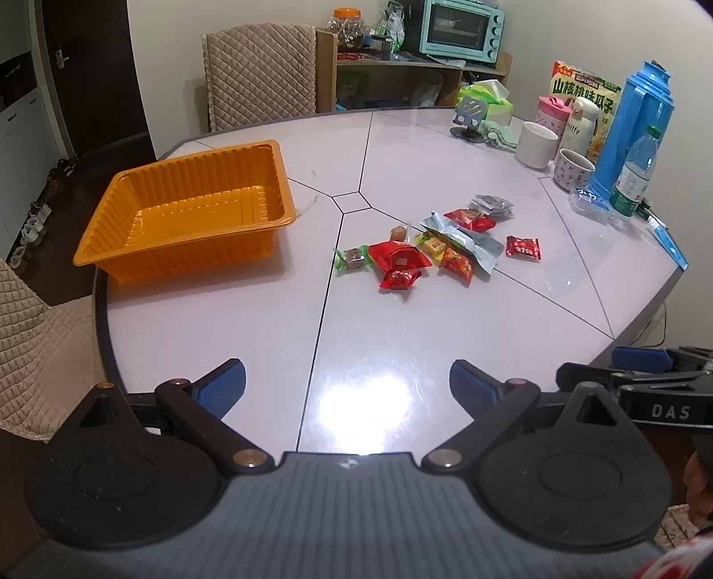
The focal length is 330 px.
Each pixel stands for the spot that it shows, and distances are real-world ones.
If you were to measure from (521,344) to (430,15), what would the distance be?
1375 mm

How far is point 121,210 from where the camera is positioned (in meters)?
0.405

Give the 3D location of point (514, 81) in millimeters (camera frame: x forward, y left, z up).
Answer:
(1241, -804, 968)

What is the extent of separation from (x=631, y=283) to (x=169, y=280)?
69.9cm

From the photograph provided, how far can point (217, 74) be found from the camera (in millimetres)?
999

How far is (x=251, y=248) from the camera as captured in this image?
0.377 meters

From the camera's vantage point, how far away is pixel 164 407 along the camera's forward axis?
7.7 cm

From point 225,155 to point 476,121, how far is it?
21.38 inches

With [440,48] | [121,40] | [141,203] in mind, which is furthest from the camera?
[121,40]

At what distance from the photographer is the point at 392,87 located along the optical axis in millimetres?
1506

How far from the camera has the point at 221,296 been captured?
1.170ft

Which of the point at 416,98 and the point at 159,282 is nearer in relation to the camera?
the point at 159,282

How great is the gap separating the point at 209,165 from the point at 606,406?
52.9cm

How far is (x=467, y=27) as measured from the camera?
1.123 meters

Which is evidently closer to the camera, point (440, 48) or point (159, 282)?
point (159, 282)

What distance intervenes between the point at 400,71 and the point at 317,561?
1843mm

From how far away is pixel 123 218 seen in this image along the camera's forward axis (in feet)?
1.339

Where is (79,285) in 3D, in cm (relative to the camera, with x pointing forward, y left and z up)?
(127.0, 134.5, -2.0)

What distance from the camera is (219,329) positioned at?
0.329 m

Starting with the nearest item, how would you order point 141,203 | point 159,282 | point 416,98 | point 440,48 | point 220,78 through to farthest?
point 159,282, point 141,203, point 220,78, point 440,48, point 416,98

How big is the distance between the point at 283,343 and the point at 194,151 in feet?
1.646

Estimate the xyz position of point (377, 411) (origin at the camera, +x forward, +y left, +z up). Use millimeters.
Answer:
(281, -27, -116)
